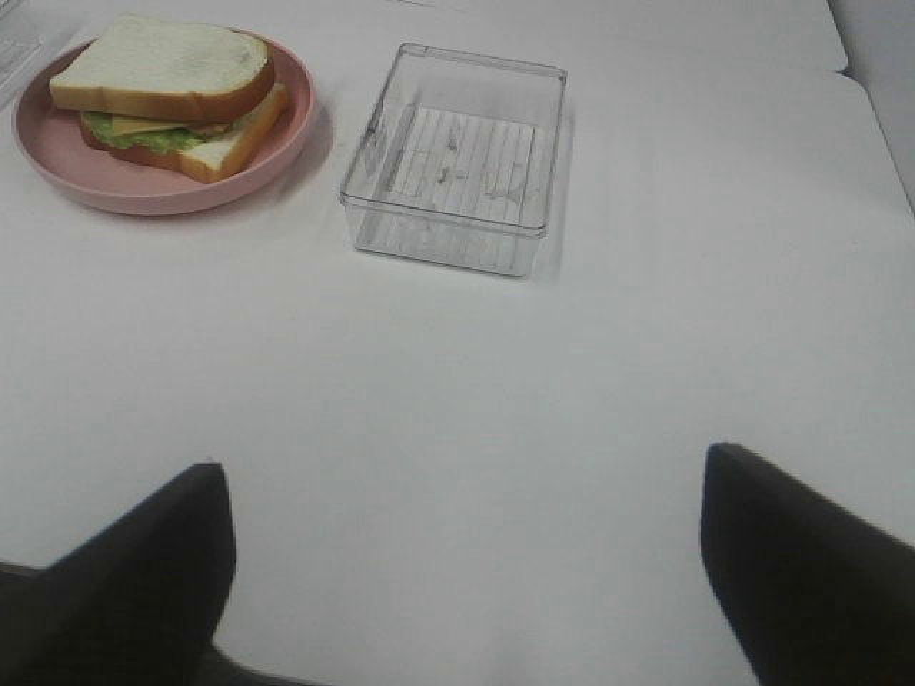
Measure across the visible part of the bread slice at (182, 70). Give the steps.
Real size ≈ 13.4 cm
Edges: (76, 59), (273, 80)
Apparent size = sqrt((273 - 76)^2 + (80 - 59)^2) = 198 px
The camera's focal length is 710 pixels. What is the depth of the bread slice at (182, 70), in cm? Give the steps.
Depth = focal length * real size / apparent size = 710 * 13.4 / 198 = 48.1 cm
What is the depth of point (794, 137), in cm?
59.2
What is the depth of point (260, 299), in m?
0.45
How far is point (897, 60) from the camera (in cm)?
59.8
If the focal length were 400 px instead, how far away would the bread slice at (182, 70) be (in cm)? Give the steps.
Depth = focal length * real size / apparent size = 400 * 13.4 / 198 = 27.1 cm
